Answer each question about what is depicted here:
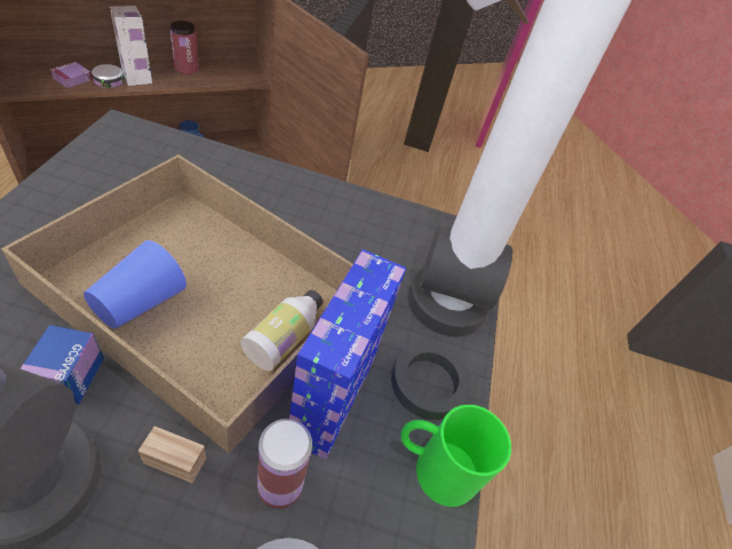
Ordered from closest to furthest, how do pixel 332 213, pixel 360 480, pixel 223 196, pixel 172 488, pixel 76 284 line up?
pixel 172 488 < pixel 360 480 < pixel 76 284 < pixel 223 196 < pixel 332 213

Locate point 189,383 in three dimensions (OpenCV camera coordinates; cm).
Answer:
(-23.4, 14.4, 65.7)

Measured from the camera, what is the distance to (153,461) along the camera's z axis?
56.7 centimetres

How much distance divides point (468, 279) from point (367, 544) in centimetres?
36.4

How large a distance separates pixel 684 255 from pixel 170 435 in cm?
261.0

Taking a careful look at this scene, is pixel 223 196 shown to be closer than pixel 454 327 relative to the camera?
No

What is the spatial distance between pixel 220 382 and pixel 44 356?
0.678ft

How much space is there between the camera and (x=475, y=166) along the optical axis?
2.638 meters

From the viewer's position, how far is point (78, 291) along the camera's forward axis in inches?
28.31

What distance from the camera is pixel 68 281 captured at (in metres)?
0.726

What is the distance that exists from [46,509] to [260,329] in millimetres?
294

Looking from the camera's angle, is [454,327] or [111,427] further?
[454,327]

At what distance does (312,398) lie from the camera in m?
0.527

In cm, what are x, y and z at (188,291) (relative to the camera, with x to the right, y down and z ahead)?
(-26.9, 2.5, 75.2)

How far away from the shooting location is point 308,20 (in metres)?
1.413

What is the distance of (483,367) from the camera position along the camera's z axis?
2.487 ft

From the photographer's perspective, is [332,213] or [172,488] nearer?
[172,488]

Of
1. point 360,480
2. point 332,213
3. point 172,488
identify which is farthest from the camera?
point 332,213

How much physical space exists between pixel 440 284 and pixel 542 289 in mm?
1541

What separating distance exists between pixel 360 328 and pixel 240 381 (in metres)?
0.248

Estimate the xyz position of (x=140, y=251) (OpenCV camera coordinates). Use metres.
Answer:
(-0.310, -0.032, 0.682)

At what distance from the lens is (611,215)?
2.562 m

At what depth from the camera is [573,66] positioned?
1.680 feet
